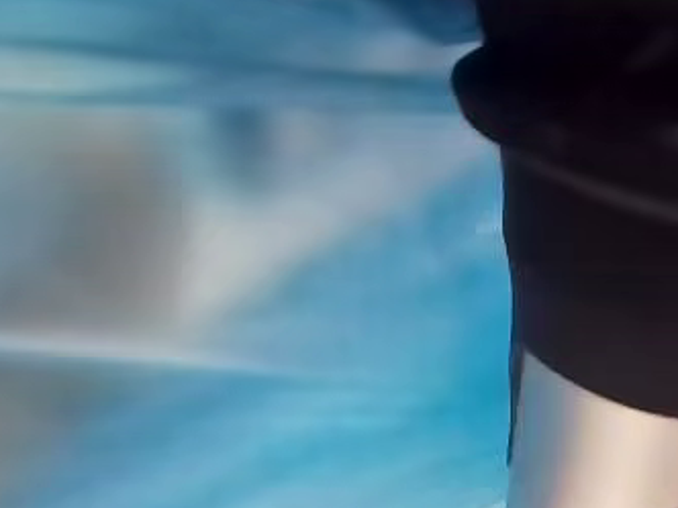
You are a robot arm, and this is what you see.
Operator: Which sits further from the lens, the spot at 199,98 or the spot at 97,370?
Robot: spot at 97,370
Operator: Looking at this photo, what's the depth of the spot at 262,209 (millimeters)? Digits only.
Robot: 135
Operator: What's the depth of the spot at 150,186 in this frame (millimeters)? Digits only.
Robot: 132
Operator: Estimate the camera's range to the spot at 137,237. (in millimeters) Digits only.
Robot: 135
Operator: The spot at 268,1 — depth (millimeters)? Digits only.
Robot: 114
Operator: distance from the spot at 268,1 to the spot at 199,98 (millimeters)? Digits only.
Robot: 23
